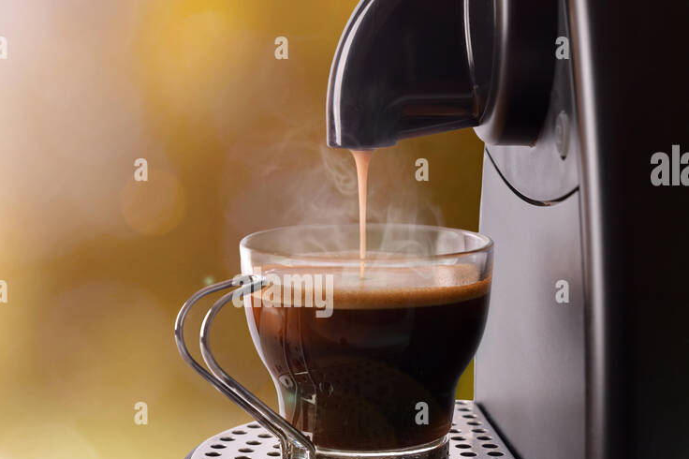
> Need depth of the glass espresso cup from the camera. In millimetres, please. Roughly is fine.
426 millimeters
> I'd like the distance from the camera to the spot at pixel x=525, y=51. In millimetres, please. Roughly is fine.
407 millimeters
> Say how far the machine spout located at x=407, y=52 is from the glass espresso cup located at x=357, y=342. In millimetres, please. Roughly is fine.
72 millimeters
